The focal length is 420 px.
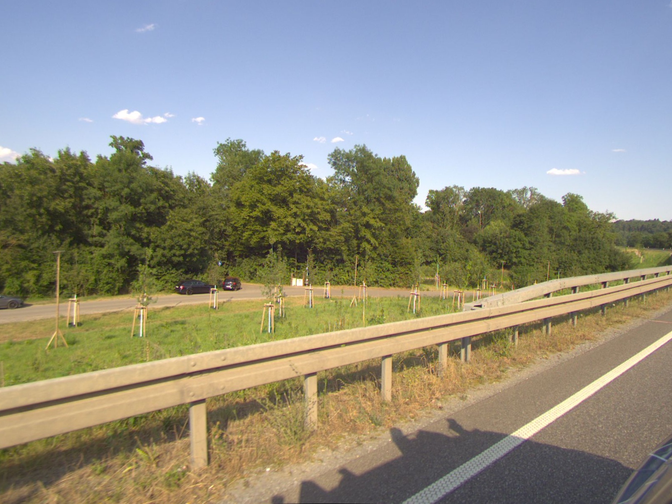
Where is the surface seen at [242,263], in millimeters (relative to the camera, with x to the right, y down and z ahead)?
(-13615, 1676, 60245)

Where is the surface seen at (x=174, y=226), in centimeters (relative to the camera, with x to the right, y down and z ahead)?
(-1706, -257, 4359)

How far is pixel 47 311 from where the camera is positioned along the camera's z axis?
31.6m

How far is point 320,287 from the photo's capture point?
54451 millimetres

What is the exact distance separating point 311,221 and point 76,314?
29805 mm

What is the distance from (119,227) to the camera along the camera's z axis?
140ft

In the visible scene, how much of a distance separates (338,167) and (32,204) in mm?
37141

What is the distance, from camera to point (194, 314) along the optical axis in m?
33.7

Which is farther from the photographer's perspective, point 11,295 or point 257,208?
point 257,208

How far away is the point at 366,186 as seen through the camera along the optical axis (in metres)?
58.4

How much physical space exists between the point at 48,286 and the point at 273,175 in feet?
87.6

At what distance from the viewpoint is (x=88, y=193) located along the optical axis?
127ft

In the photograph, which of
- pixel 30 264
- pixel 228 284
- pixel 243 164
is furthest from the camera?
pixel 243 164

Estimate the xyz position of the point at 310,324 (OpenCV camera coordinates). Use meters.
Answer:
(-1.63, 4.44, 26.44)

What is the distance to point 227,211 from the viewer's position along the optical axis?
57395 mm

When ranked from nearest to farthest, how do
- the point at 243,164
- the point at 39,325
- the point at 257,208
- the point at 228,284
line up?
the point at 39,325 → the point at 228,284 → the point at 257,208 → the point at 243,164

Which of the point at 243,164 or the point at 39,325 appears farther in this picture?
the point at 243,164

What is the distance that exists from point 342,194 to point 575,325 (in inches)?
2423

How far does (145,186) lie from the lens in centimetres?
4236

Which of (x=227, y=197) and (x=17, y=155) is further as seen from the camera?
(x=227, y=197)

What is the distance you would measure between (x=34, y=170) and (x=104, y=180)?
553 cm

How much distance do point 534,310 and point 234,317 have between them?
81.9ft

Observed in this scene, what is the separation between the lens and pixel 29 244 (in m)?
37.5
